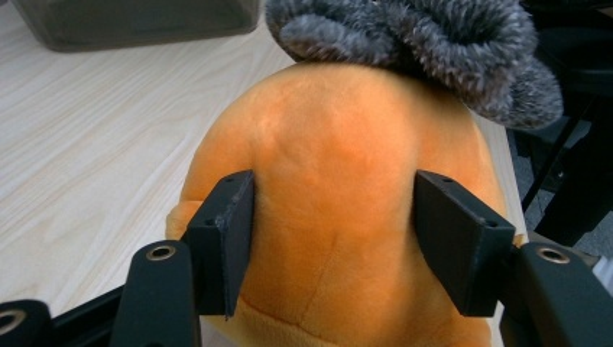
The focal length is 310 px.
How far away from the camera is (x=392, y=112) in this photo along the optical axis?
93 mm

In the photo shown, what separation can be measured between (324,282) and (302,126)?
0.148 ft

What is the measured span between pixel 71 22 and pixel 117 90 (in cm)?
7.4

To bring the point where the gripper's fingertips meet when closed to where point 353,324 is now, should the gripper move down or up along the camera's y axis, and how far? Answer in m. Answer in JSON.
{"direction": "down", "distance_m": 0.034}

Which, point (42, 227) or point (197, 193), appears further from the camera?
point (42, 227)

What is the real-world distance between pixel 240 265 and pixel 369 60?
0.080m

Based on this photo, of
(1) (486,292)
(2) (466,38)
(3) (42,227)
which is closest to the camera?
(1) (486,292)

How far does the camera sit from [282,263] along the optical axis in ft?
0.296

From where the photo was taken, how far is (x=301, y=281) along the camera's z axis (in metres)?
0.088

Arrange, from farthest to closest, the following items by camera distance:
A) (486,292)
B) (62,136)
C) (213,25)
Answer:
(213,25), (62,136), (486,292)

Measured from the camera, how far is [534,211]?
1.022 metres

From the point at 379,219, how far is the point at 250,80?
0.707ft

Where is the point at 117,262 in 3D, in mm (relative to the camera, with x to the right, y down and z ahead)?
(-92, 44, 153)

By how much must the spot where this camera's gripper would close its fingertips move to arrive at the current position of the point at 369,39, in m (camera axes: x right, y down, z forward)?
(0.013, -0.056, 0.002)

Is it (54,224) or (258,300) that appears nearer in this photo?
(258,300)

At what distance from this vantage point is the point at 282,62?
0.964 ft

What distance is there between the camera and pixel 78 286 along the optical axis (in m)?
0.144

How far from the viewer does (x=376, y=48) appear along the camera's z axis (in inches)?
4.38

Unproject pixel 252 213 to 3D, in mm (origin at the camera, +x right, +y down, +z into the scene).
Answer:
(-16, 12, 95)

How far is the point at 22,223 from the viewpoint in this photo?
0.161 meters

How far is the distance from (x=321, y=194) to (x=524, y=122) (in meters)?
0.099

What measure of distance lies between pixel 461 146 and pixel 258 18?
11.46 inches

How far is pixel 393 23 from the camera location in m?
0.116

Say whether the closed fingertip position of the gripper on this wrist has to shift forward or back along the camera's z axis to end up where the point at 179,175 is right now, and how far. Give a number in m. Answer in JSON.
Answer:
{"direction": "forward", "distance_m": 0.080}

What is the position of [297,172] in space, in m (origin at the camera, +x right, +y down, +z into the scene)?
(-0.002, 0.000, 0.091)

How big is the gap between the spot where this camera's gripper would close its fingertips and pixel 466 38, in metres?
0.075

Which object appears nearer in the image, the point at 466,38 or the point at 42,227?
the point at 466,38
